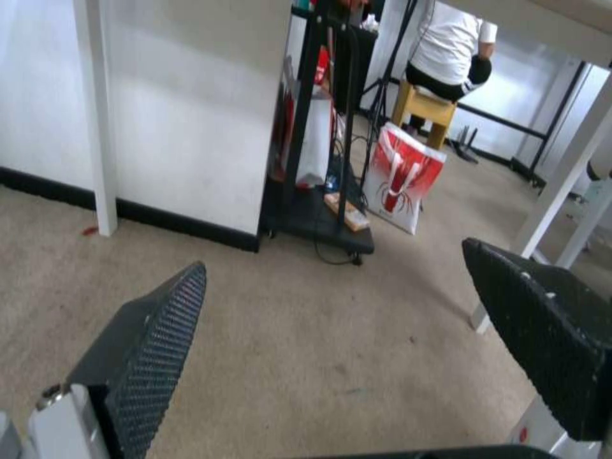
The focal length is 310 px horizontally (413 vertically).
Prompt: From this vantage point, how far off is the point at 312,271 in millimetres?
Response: Close to 1046 mm.

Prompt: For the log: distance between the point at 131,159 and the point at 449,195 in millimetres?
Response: About 1836 mm, straight-line.

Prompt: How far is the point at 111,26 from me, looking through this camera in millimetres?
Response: Somewhere near 758 mm.

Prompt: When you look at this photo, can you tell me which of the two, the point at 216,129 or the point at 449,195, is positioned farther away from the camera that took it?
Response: It's the point at 449,195.

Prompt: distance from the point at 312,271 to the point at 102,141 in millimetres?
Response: Straight line: 663 mm.

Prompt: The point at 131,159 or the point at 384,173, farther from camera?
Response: The point at 384,173 is more distant.

